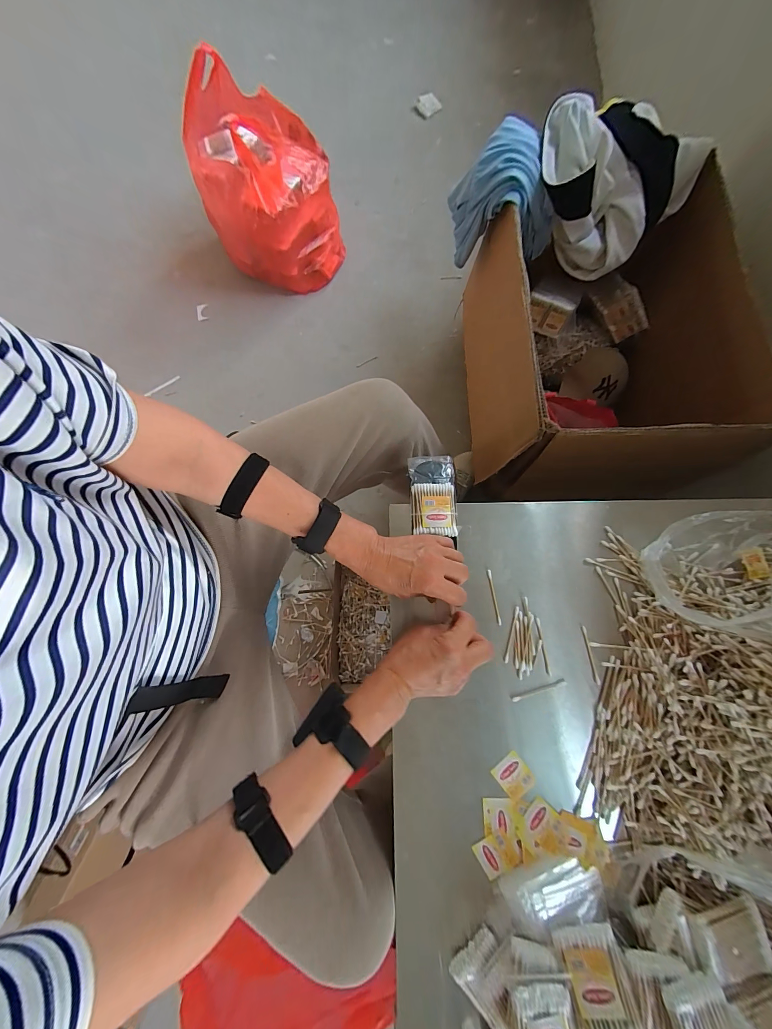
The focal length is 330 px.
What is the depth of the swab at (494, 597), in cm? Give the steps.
Edge pixels: (488, 569), (500, 626)
Real size ~ 7.8 cm
Size in pixels = sqrt((500 - 488)**2 + (626 - 569)**2) = 58 px
Depth = focal length * real size / size in pixels = 330 * 7.8 / 58 = 44.4 cm
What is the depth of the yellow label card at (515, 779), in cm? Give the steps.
Edge pixels: (500, 761), (527, 793)
Real size ~ 5.1 cm
Size in pixels = sqrt((527 - 500)**2 + (793 - 761)**2) = 42 px
Depth = focal length * real size / size in pixels = 330 * 5.1 / 42 = 40.1 cm
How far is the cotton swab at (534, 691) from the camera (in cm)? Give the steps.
Edge pixels: (511, 699), (565, 681)
Real size ~ 7.3 cm
Size in pixels = sqrt((565 - 511)**2 + (699 - 681)**2) = 57 px
Depth = focal length * real size / size in pixels = 330 * 7.3 / 57 = 42.3 cm
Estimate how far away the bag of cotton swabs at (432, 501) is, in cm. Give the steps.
Edge pixels: (448, 456), (453, 545)
Real size ~ 12.6 cm
Size in pixels = sqrt((453 - 448)**2 + (545 - 456)**2) = 89 px
Depth = focal length * real size / size in pixels = 330 * 12.6 / 89 = 46.7 cm
